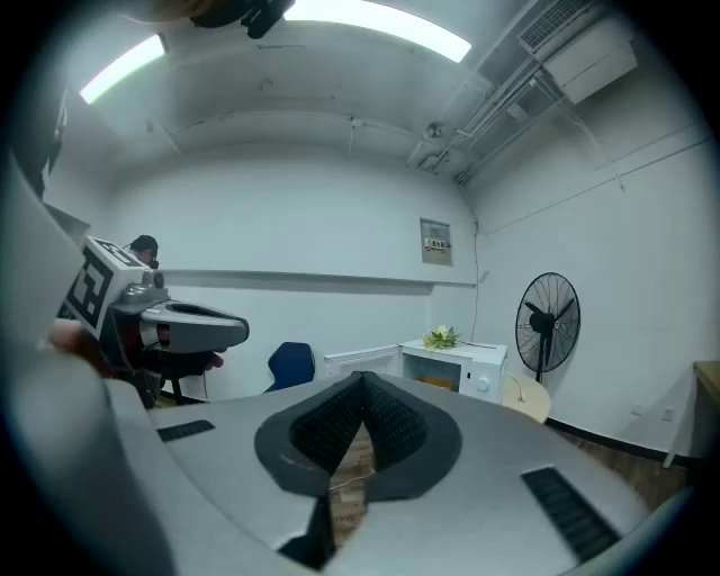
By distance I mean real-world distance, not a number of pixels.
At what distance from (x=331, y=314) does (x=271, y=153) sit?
1.962 meters

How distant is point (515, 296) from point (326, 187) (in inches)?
94.86

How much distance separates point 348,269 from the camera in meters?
1.620

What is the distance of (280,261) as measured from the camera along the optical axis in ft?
4.789

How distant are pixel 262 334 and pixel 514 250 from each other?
9.397ft

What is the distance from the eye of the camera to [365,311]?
1763 mm

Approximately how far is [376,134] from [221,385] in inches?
126.37

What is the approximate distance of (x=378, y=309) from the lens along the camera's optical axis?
5.926ft

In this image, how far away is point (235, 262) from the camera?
1.347 metres

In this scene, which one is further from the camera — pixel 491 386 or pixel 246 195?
pixel 246 195

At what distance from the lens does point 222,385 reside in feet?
4.177

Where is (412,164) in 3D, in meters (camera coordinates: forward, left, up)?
(2.015, -0.699, 1.707)

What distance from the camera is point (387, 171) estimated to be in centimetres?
189.0

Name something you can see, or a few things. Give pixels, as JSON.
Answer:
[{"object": "microwave", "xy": [456, 365]}]

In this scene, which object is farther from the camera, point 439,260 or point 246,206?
point 439,260

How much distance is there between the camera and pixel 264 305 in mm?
1492

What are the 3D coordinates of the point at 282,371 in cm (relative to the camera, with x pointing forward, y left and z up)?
(142.6, 74.7, -79.9)
